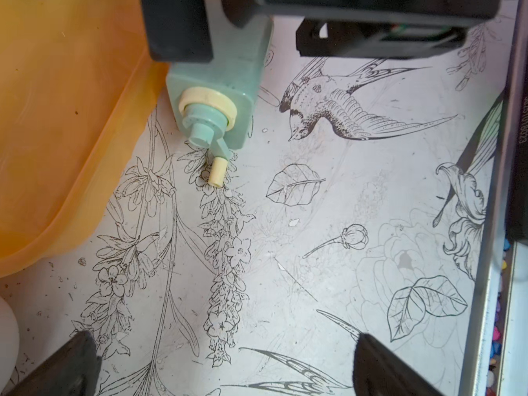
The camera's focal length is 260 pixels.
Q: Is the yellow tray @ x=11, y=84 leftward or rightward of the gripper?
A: left
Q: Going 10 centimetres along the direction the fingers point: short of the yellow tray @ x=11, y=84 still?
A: Yes.
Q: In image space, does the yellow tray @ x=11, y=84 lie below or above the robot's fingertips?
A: Above.
